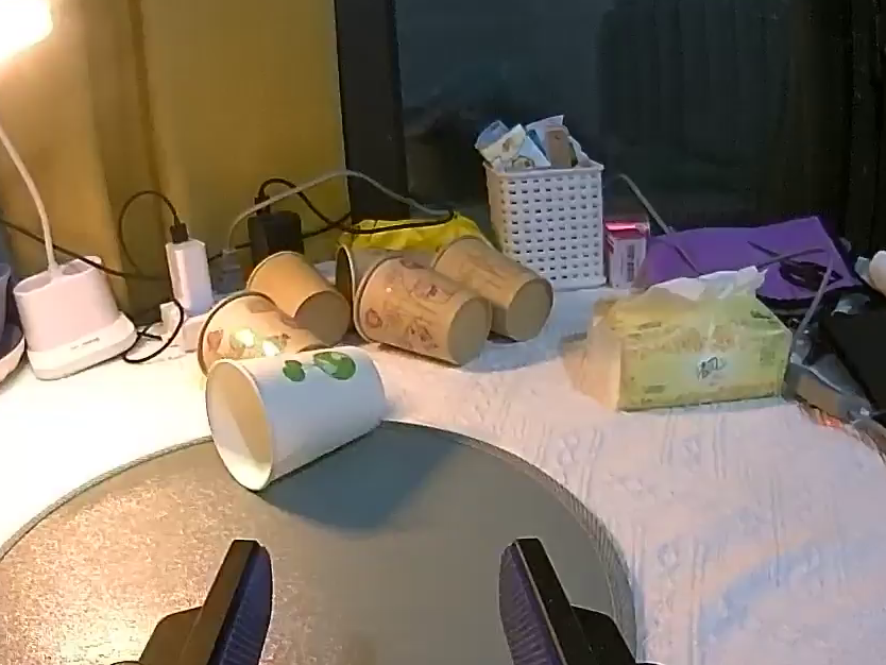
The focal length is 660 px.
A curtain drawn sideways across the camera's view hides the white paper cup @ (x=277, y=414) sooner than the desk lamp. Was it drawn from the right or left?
right
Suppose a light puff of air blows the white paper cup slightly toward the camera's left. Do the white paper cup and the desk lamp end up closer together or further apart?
closer together
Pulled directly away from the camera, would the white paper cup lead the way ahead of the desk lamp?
no
